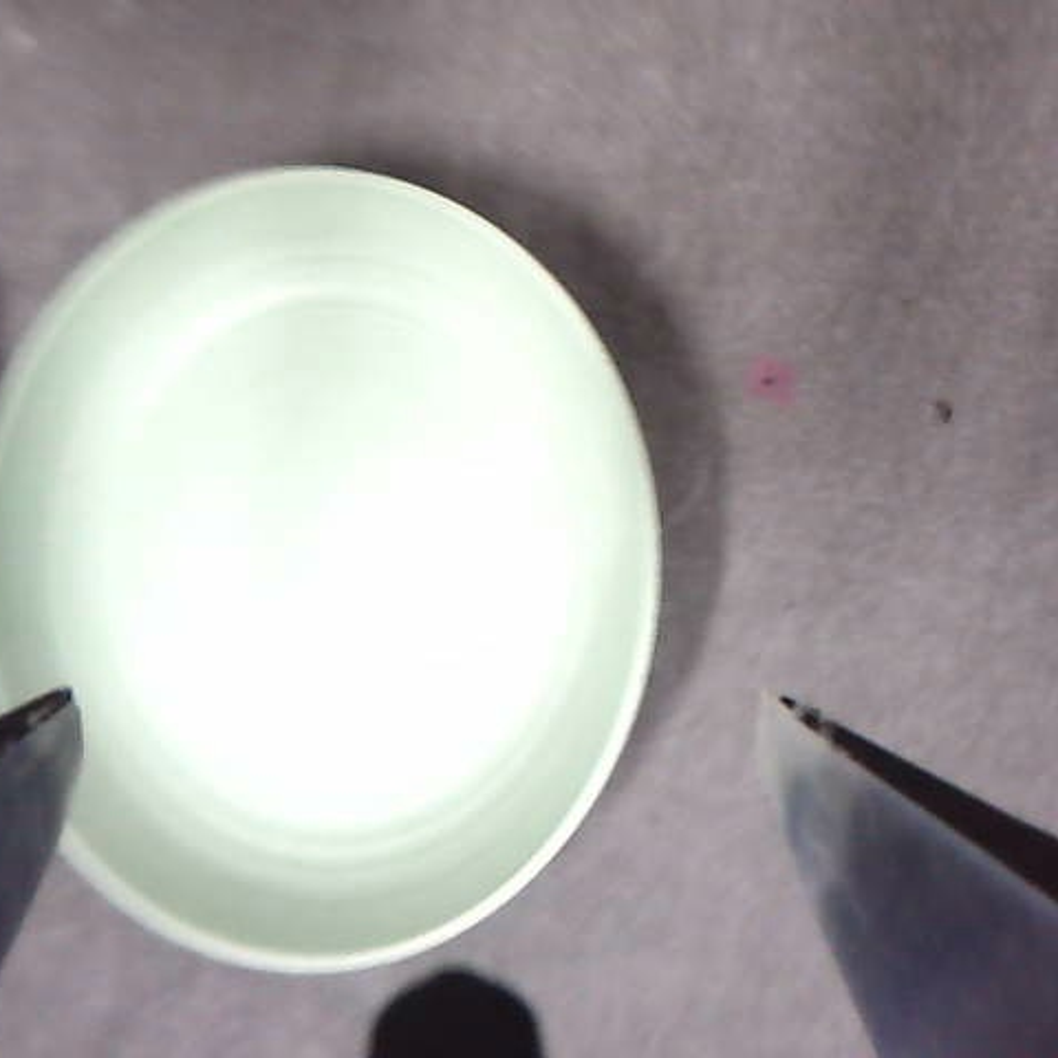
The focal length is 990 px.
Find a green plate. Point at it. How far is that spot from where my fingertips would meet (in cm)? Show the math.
Where the fingertips would meet: at (442, 717), depth: about 13.4 cm
Green plate: at (309, 508), depth: about 27.9 cm
Forward = object depth - fingertip depth = 27.9 - 13.4 = 14.5 cm
Right of the fingertips: about -3.7 cm
Down from the fingertips: about -3.1 cm
Total distance = sqrt(forward^2 + right^2 + down^2) = sqrt(14.5^2 + (-3.7)^2 + (-3.1)^2) = 15.3 cm
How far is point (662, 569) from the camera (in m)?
0.243
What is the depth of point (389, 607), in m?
0.269
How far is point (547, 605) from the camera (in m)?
0.252
